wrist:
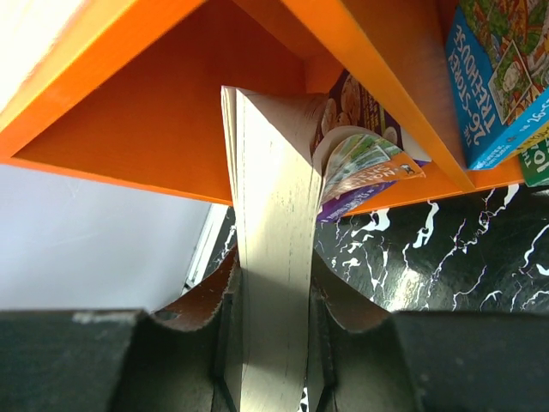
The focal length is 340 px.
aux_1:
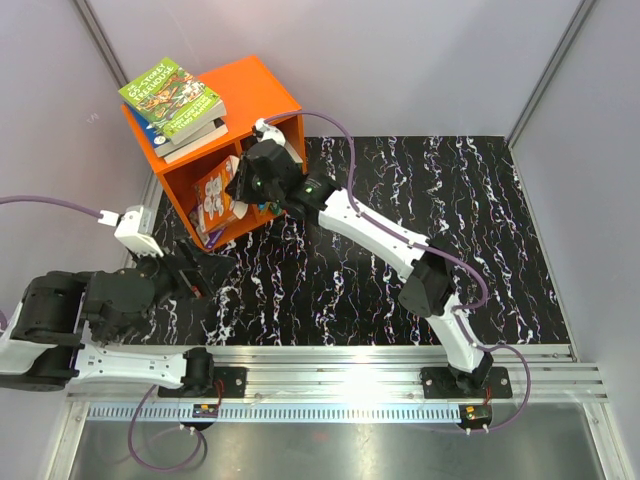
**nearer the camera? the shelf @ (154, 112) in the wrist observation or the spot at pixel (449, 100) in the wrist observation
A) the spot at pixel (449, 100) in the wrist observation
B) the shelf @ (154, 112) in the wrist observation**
B)

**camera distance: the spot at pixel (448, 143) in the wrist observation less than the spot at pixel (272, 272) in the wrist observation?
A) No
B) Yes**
A)

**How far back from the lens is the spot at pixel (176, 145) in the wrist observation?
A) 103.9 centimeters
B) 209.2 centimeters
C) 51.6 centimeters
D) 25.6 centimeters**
D)

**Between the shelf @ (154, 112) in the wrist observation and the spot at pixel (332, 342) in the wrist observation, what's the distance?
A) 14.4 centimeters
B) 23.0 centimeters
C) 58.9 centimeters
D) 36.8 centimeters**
B)

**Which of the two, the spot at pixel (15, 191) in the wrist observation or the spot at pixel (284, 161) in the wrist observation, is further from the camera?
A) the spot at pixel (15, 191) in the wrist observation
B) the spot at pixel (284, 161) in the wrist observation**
A)

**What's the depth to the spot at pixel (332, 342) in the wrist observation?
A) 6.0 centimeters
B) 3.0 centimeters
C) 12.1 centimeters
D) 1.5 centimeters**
A)

